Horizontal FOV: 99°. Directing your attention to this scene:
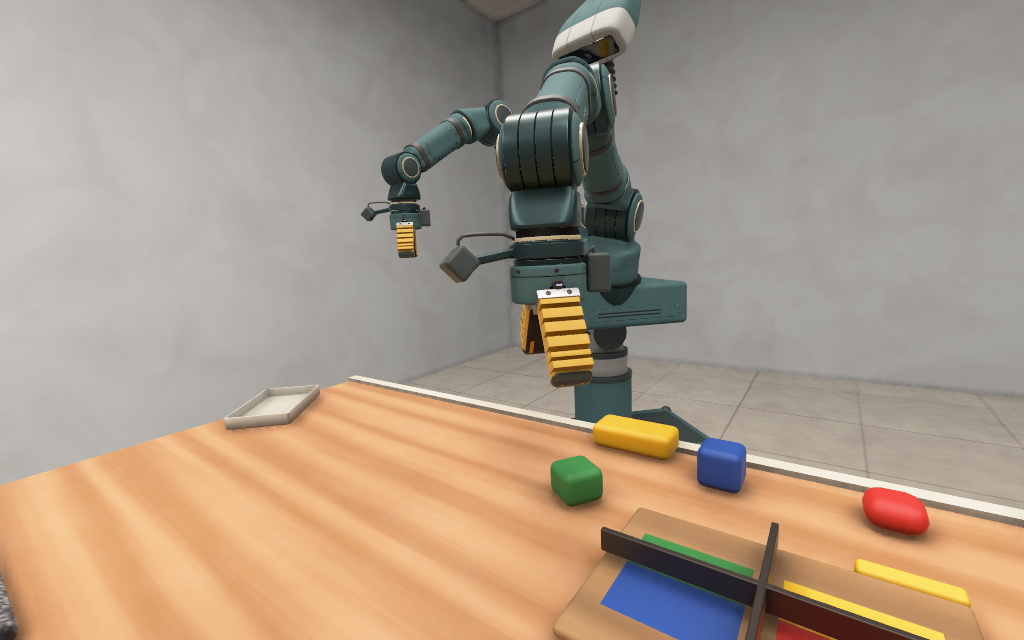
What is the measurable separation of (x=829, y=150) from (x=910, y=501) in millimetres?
3461

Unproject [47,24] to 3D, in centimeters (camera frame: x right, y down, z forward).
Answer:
(-204.2, -129.9, 193.6)

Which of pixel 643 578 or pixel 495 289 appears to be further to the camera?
pixel 495 289

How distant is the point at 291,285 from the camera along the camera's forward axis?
9.385 feet

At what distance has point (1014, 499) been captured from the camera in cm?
167.4

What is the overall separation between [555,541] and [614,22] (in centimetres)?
107.6

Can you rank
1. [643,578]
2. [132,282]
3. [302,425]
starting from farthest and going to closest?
[132,282] → [302,425] → [643,578]

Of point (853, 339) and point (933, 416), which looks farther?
point (853, 339)

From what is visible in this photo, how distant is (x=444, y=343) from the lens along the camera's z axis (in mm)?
4018

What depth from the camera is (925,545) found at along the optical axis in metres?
0.362

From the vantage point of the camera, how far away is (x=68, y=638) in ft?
1.033

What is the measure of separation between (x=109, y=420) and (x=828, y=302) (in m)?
4.390

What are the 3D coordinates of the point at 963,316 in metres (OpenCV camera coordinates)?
(2.816, -0.022, 2.747)

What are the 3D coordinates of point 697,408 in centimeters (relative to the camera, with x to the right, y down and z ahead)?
(116.4, 55.5, 276.4)

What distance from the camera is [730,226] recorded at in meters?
3.433

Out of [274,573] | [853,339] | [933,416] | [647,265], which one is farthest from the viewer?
[647,265]

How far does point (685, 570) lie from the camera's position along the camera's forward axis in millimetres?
306

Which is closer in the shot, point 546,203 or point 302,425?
point 546,203

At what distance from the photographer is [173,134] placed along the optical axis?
231.9 cm

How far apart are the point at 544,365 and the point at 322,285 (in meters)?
1.978

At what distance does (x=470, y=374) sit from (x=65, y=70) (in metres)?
2.946

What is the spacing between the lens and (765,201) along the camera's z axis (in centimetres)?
327.1

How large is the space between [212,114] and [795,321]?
4.037 m
